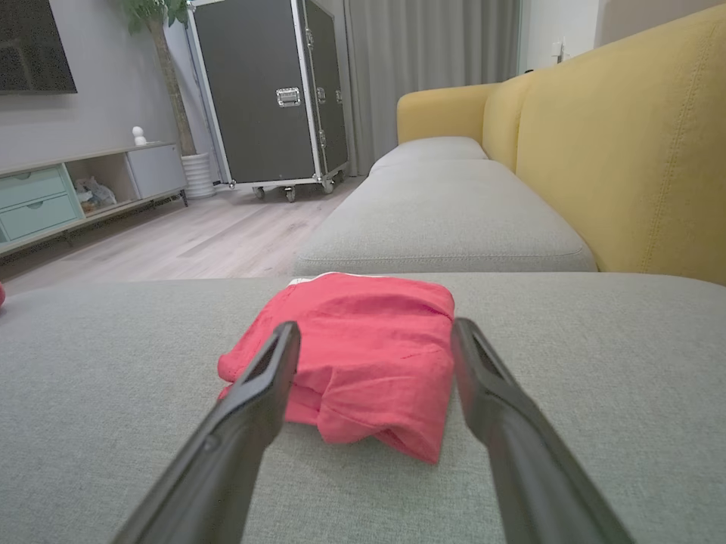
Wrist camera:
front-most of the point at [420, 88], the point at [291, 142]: The point at [291, 142]
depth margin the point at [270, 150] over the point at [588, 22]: 1.14m
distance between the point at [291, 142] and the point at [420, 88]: 1.44m
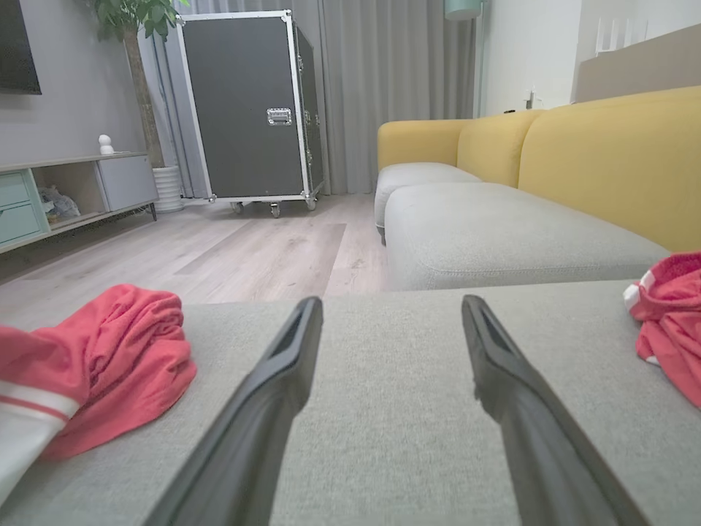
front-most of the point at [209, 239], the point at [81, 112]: The point at [209, 239]
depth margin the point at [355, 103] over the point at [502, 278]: 2.85m
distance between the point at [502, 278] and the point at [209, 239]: 1.98m
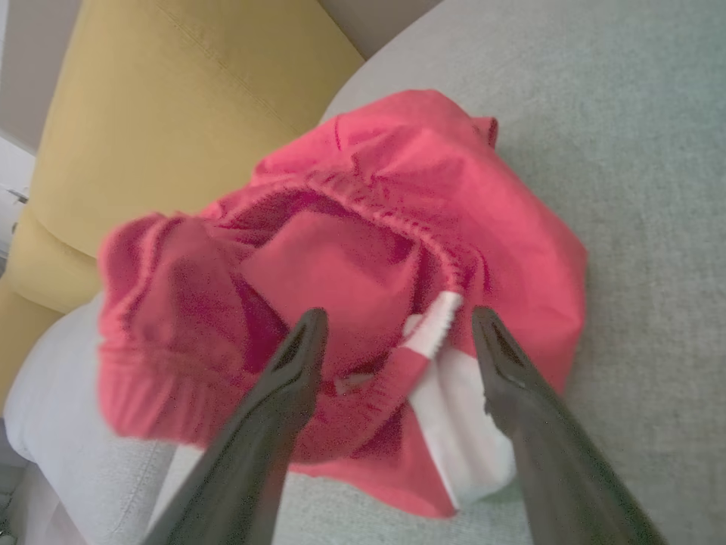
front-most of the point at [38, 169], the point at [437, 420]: The point at [437, 420]
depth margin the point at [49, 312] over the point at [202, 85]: 1.60m
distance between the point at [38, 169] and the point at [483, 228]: 1.29m
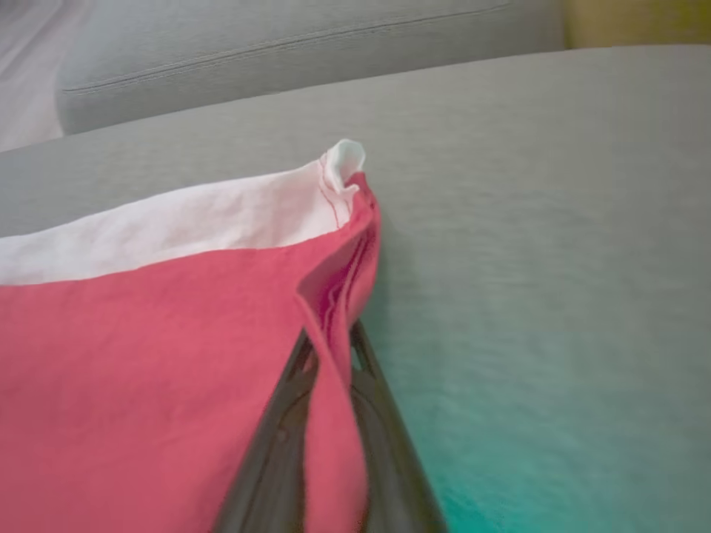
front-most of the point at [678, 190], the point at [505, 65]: The point at [678, 190]
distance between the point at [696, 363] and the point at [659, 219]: 0.05m
